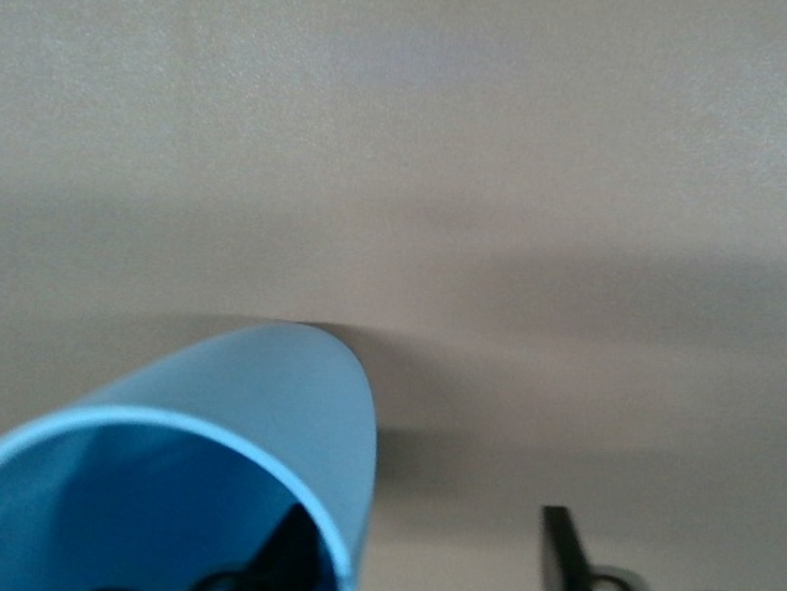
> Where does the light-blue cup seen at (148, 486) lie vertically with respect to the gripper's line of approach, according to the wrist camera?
1.3 centimeters up
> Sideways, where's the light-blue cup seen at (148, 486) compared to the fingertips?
8.4 centimeters left
